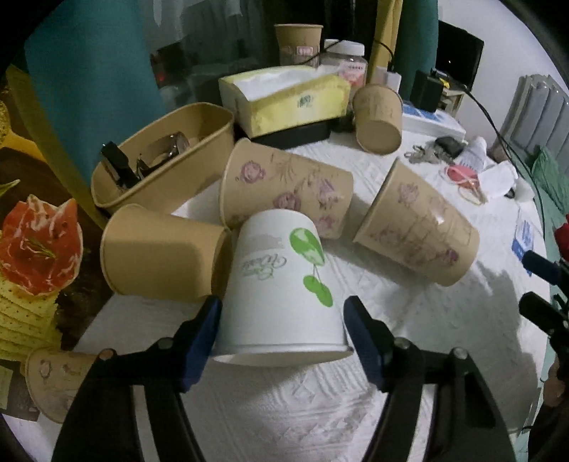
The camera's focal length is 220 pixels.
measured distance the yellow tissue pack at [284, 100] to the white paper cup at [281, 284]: 0.171 m
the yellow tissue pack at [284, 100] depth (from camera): 0.174 m
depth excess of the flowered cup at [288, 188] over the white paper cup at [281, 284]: 0.033 m
